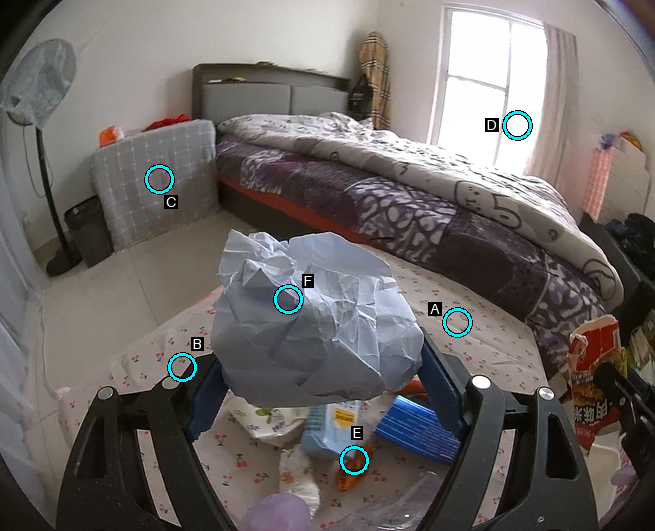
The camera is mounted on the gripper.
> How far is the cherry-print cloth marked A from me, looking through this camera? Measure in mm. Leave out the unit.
388
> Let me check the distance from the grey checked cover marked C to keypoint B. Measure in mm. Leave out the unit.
1058
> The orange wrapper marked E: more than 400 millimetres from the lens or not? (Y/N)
N.
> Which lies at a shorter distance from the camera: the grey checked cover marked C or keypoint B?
keypoint B
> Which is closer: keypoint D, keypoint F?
keypoint F
